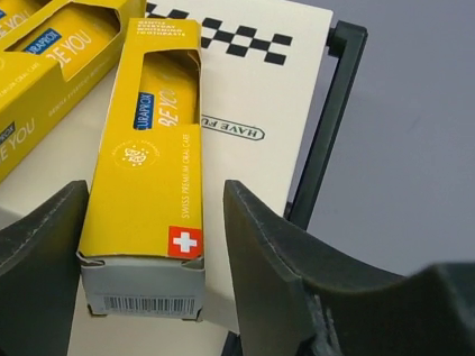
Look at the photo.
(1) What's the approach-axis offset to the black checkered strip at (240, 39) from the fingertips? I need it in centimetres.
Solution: 15.0
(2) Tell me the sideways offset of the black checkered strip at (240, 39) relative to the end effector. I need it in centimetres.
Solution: right 5.2
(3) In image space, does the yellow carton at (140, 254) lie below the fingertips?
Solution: yes
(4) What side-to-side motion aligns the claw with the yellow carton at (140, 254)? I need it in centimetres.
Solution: left 0.3
